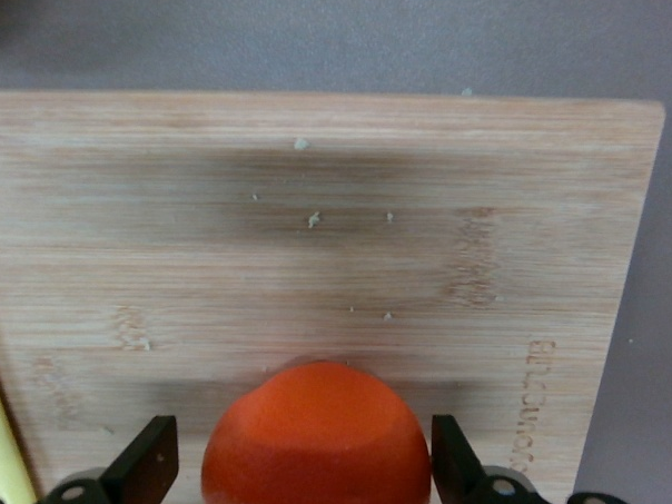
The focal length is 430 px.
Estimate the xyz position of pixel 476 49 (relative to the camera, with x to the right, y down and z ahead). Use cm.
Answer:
(4.6, -6.6, 14.2)

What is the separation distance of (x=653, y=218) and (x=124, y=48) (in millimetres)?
196

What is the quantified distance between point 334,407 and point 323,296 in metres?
0.039

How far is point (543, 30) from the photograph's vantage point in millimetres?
141

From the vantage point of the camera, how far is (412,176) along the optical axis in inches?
5.56

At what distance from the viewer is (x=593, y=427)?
7.37 inches

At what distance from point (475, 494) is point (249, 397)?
7.4 cm

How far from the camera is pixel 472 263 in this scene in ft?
0.493

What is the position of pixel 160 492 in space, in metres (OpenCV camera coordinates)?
(-0.056, 0.076, 0.134)

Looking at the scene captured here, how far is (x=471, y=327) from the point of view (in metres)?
0.158

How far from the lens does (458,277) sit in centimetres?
15.2

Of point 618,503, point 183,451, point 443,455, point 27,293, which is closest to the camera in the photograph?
point 618,503

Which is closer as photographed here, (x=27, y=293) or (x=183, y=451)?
(x=27, y=293)

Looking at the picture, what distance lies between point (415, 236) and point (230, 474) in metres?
0.093

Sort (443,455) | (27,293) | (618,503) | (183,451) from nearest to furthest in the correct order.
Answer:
(618,503), (443,455), (27,293), (183,451)

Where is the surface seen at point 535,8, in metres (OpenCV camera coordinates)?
(0.064, -0.078, 0.139)

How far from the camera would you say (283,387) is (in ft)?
0.460

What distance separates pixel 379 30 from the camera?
0.140m

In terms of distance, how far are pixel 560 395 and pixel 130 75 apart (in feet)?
0.642

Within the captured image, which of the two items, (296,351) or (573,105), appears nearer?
(573,105)

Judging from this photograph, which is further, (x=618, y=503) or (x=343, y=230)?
(x=343, y=230)

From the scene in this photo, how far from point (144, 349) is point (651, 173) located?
188mm

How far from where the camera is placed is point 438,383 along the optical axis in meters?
0.165
